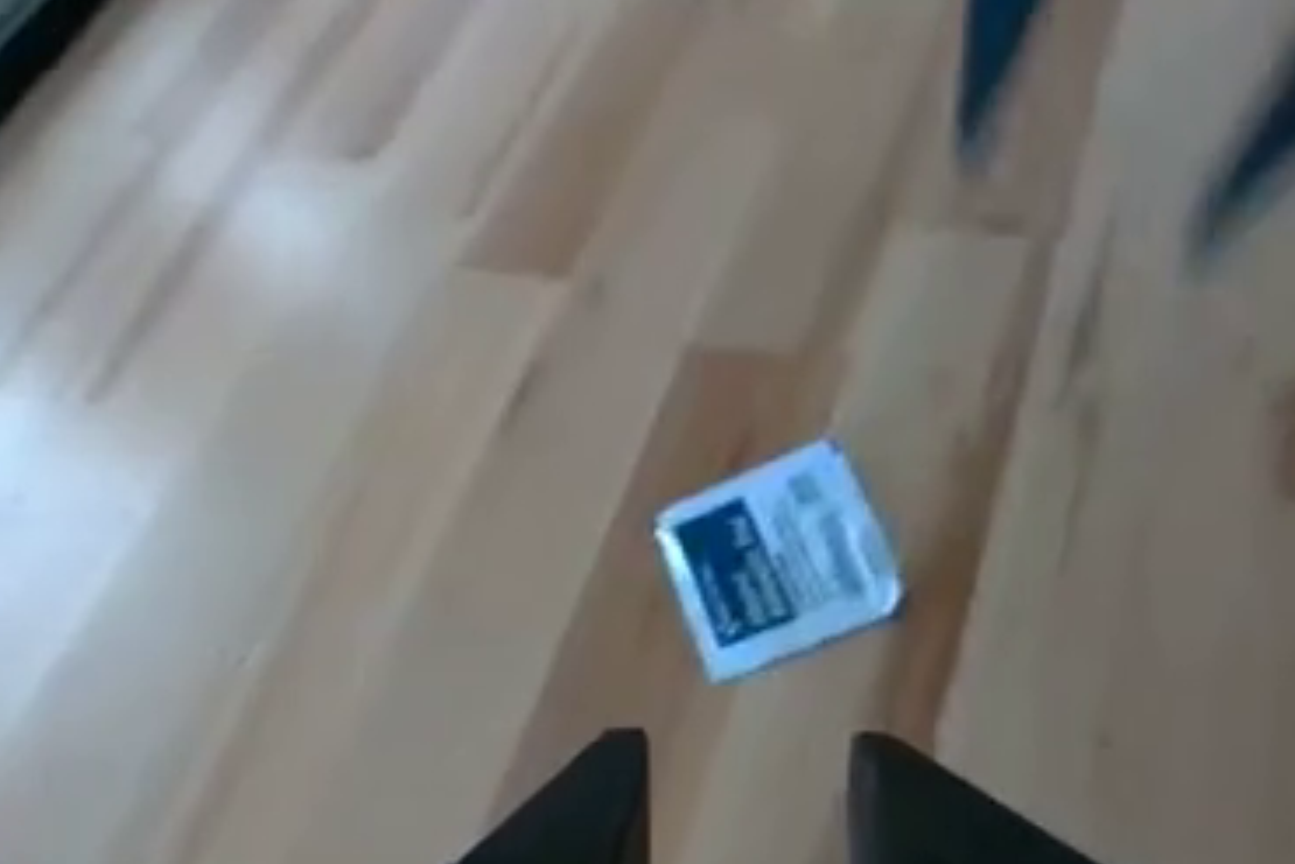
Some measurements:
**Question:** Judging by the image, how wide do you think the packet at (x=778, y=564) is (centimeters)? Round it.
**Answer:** 5

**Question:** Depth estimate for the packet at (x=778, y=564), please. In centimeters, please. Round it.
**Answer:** 26

